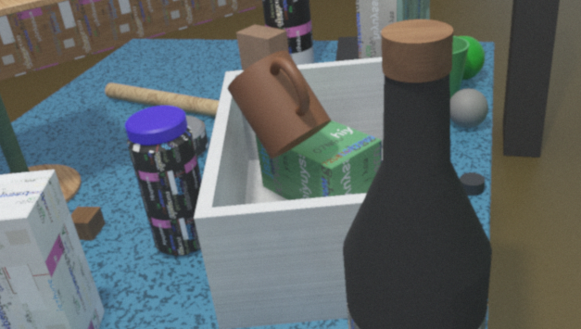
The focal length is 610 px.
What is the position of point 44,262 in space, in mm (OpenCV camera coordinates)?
(-181, 72, 458)

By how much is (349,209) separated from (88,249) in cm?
32.4

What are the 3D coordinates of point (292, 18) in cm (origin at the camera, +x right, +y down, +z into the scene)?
(0.3, -23.0, 96.4)

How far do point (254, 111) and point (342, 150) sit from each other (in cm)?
10.5

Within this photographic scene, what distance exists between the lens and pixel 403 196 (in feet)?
0.907

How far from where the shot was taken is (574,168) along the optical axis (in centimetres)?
231.6

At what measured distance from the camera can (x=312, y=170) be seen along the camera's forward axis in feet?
2.063

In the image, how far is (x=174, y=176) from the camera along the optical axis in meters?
0.578

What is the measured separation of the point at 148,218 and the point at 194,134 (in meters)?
0.198

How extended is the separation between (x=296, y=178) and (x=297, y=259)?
6.87 inches

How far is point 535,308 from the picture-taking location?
5.641 feet

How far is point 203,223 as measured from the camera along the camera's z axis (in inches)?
18.75

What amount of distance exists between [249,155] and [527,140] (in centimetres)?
188.8

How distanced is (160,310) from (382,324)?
31.6 centimetres

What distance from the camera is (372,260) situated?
289 millimetres

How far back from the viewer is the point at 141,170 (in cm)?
57.7

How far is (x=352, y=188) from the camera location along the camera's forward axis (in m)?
0.637

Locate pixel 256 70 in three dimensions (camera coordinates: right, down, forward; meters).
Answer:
(-0.032, -0.089, 0.581)
